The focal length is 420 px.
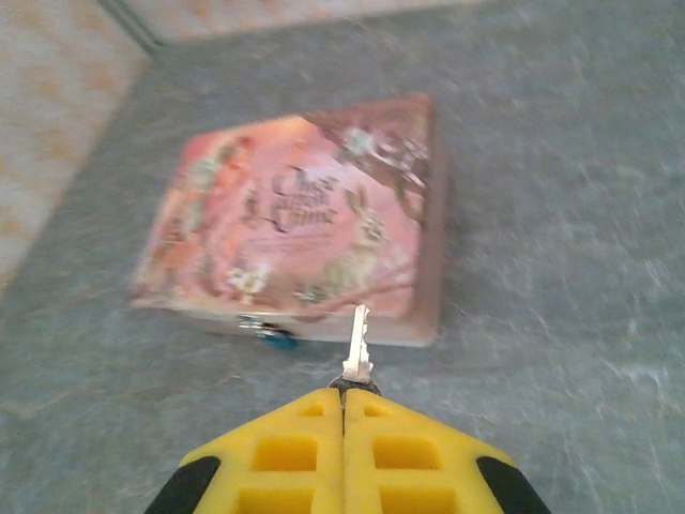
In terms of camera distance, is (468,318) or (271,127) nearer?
(468,318)

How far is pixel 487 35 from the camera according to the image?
43.2cm

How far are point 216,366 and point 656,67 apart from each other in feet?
1.507

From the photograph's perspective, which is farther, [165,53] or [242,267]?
[165,53]

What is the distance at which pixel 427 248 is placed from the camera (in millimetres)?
283

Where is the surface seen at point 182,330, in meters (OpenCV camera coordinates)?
(-0.168, 0.078, 0.426)

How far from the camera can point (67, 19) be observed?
2.159ft

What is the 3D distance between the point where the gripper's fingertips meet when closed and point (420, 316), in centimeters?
18.8

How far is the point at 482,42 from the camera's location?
431 mm

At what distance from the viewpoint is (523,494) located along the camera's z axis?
0.183 feet

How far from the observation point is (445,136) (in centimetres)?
39.7

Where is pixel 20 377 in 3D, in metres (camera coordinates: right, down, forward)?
(-0.390, 0.148, 0.496)

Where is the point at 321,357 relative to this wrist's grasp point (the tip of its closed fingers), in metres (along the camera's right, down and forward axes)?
(-0.022, 0.052, 0.258)

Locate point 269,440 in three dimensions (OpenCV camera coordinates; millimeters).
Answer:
(-13, 32, 71)

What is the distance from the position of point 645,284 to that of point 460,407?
15.0cm

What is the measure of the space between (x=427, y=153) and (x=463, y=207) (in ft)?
0.280

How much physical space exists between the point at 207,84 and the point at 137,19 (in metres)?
0.254

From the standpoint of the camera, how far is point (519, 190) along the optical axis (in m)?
0.344

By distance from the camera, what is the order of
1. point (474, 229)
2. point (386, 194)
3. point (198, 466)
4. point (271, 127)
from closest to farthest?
point (198, 466)
point (386, 194)
point (474, 229)
point (271, 127)

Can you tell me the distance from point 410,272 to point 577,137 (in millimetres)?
205

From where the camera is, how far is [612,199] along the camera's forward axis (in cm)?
31.1

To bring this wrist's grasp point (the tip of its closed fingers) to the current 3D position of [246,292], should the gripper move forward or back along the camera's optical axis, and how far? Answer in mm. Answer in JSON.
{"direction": "forward", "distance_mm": 209}

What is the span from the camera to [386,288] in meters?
0.258

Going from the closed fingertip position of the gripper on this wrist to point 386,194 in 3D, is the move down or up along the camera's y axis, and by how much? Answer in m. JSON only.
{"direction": "up", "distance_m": 0.076}

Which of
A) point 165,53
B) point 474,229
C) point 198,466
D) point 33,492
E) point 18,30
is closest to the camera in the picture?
point 198,466

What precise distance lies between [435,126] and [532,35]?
0.193m

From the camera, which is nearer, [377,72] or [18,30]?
[377,72]
